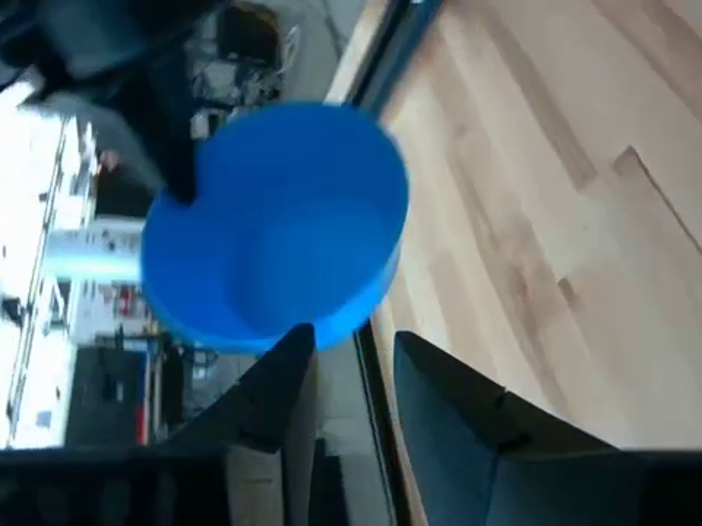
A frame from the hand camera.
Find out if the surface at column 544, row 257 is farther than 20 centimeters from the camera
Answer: Yep
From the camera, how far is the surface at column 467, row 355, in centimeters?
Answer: 42.4 centimeters
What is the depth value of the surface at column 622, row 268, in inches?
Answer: 11.7 inches
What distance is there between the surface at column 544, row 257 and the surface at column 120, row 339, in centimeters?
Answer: 330.4 centimeters
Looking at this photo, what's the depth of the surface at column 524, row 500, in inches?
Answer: 2.2 inches
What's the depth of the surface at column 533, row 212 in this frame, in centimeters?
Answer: 36.4 centimeters
